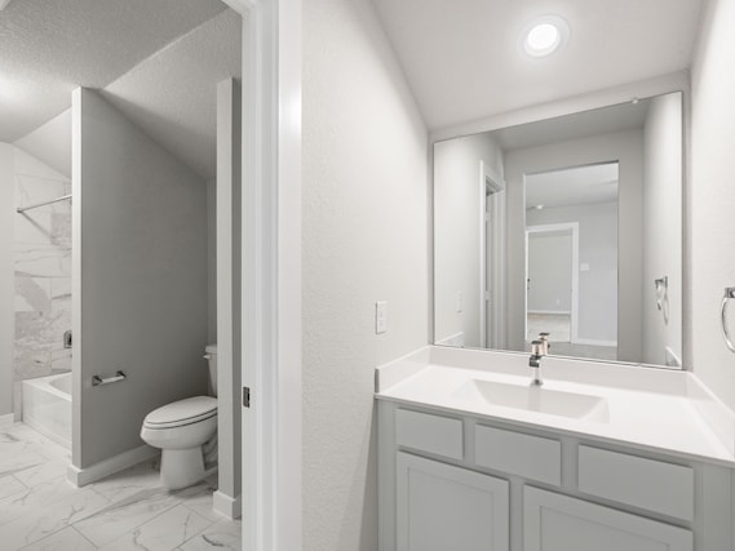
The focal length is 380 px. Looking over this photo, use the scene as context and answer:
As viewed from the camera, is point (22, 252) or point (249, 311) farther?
point (22, 252)

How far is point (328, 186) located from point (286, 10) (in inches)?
19.1

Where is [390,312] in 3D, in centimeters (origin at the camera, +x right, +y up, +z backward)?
(9, -15, -157)

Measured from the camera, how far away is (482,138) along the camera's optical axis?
180 cm

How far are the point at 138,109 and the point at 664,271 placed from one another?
290 centimetres

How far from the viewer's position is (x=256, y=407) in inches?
40.8

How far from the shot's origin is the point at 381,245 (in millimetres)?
1499

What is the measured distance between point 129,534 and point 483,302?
2.01 m

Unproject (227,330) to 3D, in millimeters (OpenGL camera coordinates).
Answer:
(-730, -290, -1996)

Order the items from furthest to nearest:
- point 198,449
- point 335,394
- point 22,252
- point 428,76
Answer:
1. point 22,252
2. point 198,449
3. point 428,76
4. point 335,394

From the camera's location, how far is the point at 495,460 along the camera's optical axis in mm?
1244

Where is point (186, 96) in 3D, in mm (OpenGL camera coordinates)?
(-1042, 1033, -2194)

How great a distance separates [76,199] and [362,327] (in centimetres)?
201

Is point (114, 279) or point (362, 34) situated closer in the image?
point (362, 34)

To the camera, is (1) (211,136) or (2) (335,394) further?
(1) (211,136)

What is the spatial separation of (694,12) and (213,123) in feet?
7.63

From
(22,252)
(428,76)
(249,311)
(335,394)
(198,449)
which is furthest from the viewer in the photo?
(22,252)

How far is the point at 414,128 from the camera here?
177cm

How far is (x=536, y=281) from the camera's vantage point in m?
1.74

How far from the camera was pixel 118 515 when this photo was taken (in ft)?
6.43

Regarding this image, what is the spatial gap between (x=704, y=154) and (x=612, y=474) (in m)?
1.00

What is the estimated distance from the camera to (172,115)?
239 centimetres

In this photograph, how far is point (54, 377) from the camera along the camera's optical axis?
319 centimetres
